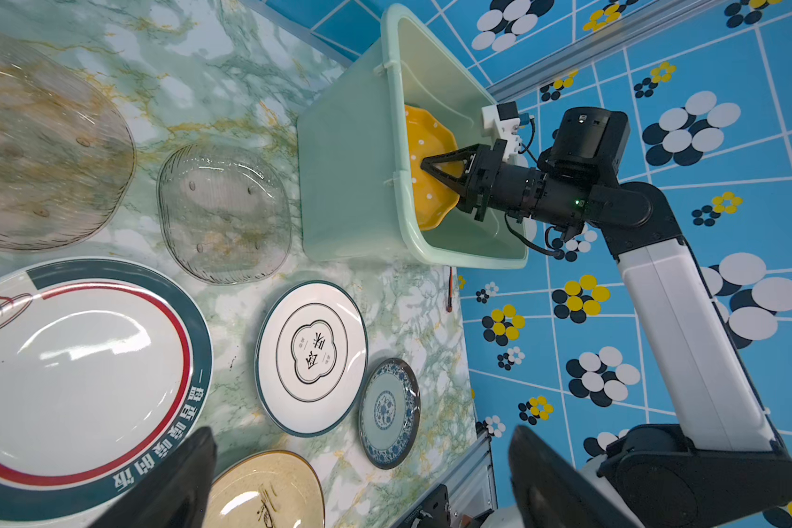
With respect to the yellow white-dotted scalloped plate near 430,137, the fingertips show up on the left side of the frame.
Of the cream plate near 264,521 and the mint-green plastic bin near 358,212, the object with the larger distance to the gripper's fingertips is the cream plate.
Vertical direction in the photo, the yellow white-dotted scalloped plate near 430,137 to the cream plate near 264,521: down.
